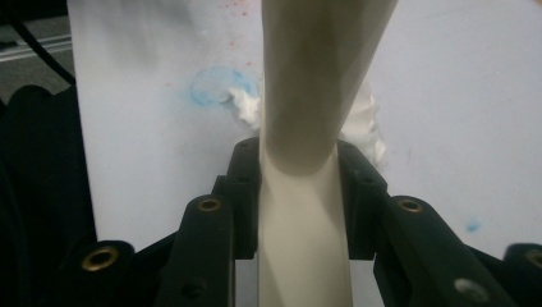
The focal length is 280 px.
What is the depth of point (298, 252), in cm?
7.9
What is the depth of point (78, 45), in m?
0.24
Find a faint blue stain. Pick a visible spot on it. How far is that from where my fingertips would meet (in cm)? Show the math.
Where the fingertips would meet: pixel (292, 169), depth ~ 11.2 cm
Faint blue stain: pixel (219, 78), depth ~ 23.2 cm
Forward = object depth - fingertip depth = 23.2 - 11.2 = 12.0 cm
Right of the fingertips ~ -5.2 cm
Down from the fingertips ~ -6.9 cm
Total distance = sqrt(forward**2 + right**2 + down**2) = sqrt(12.0**2 + (-5.2)**2 + (-6.9)**2) = 14.8 cm
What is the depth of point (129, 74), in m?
0.23
